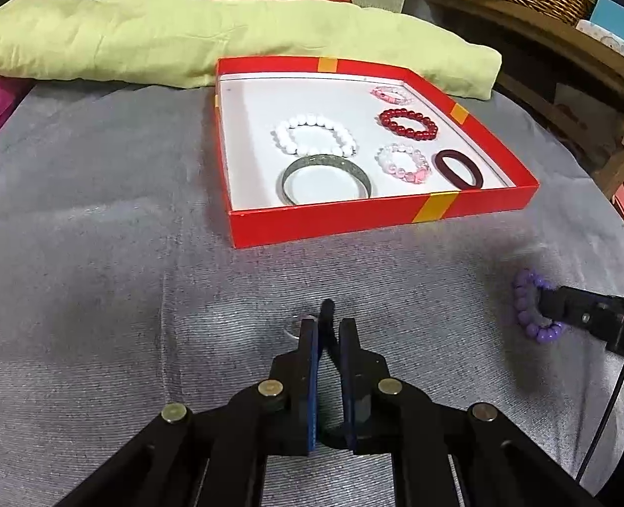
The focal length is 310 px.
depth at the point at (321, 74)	345 millimetres
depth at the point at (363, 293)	165 millimetres
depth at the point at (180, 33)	264 millimetres
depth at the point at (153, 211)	185 millimetres
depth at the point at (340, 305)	159 millimetres
